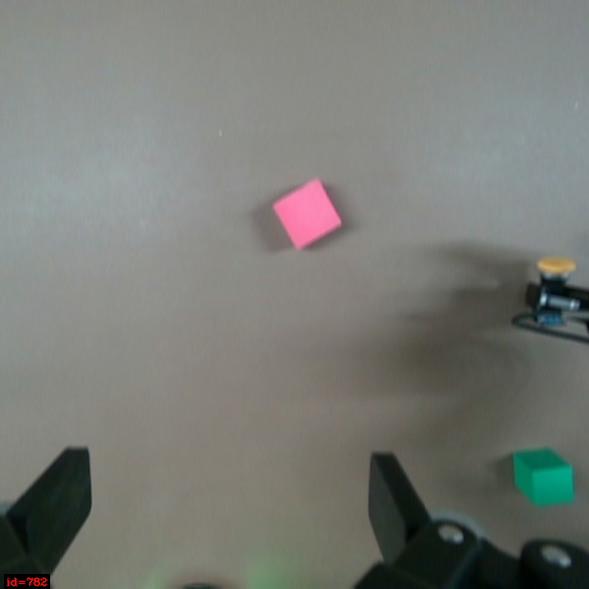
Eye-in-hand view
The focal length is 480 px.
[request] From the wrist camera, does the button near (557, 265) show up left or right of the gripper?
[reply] right
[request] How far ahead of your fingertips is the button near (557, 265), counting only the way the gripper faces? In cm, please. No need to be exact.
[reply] 31 cm
